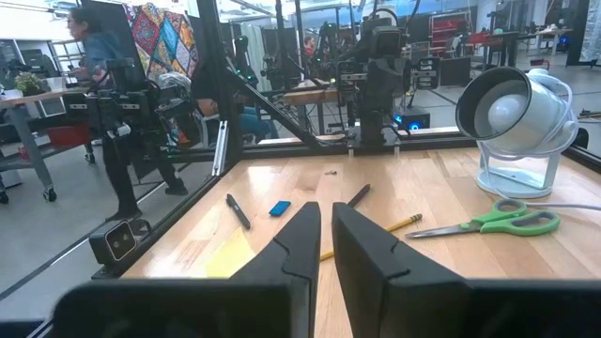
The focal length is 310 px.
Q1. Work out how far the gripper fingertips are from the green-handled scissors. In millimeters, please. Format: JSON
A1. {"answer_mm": 394}

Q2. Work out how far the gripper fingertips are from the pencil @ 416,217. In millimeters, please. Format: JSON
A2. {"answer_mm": 370}

